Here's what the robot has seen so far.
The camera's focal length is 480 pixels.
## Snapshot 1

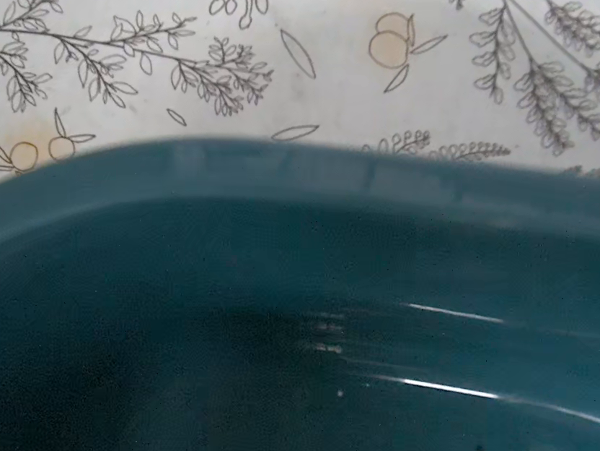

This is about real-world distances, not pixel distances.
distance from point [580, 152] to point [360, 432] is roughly 0.076m
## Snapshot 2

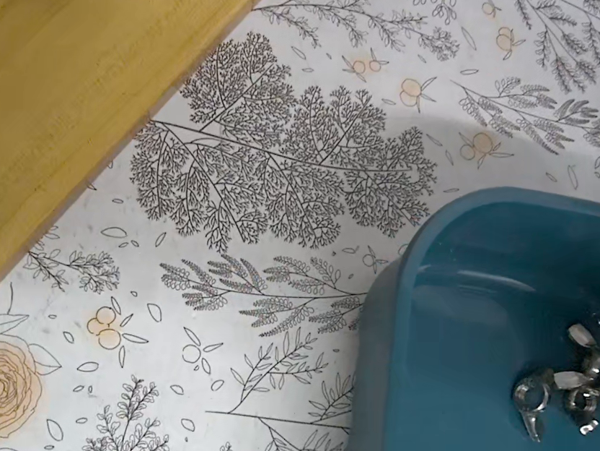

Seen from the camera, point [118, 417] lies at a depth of 0.194m.
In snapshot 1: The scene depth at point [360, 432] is 0.104m.
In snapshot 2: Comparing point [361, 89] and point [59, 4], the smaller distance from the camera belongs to point [59, 4].
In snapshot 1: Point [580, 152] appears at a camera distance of 0.120m.
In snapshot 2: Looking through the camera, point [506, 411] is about 0.243m away.
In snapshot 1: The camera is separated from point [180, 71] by 0.117m.
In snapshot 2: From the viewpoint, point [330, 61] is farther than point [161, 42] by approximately 0.035m.
